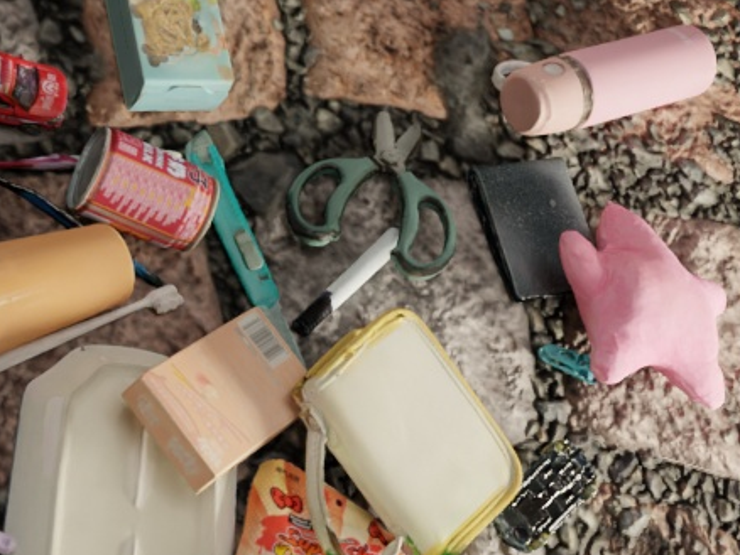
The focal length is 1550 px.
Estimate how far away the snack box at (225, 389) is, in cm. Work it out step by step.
Edges: (155, 442), (293, 336)
Real size ≈ 12.1 cm
Apparent size = √((293 − 155)² + (442 − 336)²) = 174 px
Depth = focal length × real size ÷ apparent size = 1550 × 12.1 ÷ 174 = 107.8 cm
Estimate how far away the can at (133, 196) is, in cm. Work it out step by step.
Edges: (76, 164), (212, 216)
Real size ≈ 10.5 cm
Apparent size = √((212 − 76)² + (216 − 164)²) = 146 px
Depth = focal length × real size ÷ apparent size = 1550 × 10.5 ÷ 146 = 111.5 cm
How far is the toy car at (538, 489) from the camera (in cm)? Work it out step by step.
Edges: (580, 450), (506, 545)
Real size ≈ 9.0 cm
Apparent size = √((580 − 506)² + (545 − 450)²) = 120 px
Depth = focal length × real size ÷ apparent size = 1550 × 9.0 ÷ 120 = 116.2 cm
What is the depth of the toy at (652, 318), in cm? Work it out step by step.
Edges: (563, 232), (717, 408)
Real size ≈ 18.8 cm
Apparent size = √((717 − 563)² + (408 − 232)²) = 234 px
Depth = focal length × real size ÷ apparent size = 1550 × 18.8 ÷ 234 = 124.5 cm
